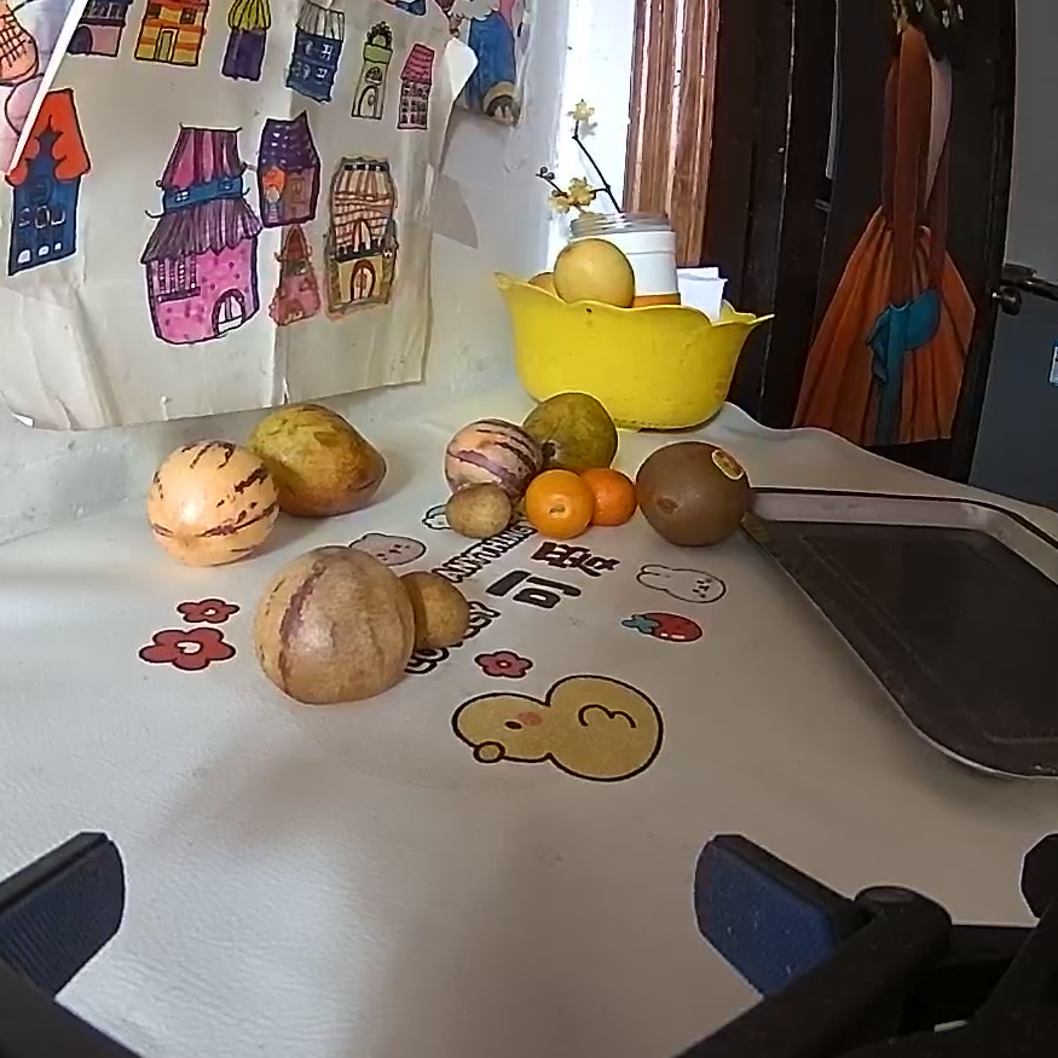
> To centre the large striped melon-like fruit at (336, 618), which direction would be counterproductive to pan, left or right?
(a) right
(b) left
(a) right
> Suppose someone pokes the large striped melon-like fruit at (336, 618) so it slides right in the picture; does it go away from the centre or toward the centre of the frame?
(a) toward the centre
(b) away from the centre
(a) toward the centre
